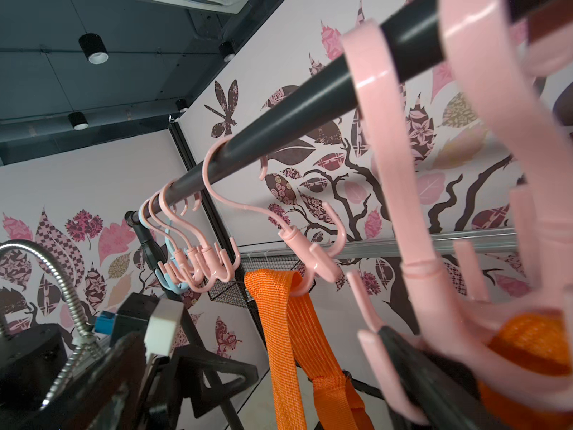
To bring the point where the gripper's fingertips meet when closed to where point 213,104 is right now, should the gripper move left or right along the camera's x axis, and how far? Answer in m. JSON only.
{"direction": "left", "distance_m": 0.217}

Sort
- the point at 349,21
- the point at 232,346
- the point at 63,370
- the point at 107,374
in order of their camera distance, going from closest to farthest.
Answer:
the point at 107,374
the point at 63,370
the point at 349,21
the point at 232,346

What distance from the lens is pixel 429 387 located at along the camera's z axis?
0.245 ft

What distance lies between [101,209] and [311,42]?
700mm

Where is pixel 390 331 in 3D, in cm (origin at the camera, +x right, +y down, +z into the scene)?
(3.9, 4.1, 9.7)

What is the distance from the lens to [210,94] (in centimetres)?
70.2

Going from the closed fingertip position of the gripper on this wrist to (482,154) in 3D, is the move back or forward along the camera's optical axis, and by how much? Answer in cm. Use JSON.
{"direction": "forward", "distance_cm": 33.2}

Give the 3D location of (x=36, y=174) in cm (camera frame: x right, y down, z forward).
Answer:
(-65.5, -9.9, 55.8)

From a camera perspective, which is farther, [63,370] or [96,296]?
[96,296]

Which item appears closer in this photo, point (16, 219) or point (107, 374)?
point (107, 374)

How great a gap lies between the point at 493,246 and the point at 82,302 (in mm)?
936

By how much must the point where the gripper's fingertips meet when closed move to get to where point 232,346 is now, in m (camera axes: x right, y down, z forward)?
(-0.197, 0.416, 0.814)

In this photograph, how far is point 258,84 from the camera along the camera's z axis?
0.599 meters

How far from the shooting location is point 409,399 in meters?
0.087

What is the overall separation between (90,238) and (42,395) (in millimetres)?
596

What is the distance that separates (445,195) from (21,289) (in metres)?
0.957

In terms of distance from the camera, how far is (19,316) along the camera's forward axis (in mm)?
514

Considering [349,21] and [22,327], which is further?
[22,327]

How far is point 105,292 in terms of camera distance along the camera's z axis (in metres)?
0.643

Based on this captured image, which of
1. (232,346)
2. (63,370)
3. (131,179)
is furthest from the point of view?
(232,346)

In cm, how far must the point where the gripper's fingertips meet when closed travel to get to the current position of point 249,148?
9.1

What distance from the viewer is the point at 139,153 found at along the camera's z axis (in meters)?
0.757

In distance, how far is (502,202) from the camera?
0.444 m

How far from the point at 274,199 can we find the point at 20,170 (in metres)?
0.667

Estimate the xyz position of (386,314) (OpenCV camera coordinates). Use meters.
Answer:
(0.257, 0.242, 0.672)

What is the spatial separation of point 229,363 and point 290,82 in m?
0.526

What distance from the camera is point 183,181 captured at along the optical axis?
206mm
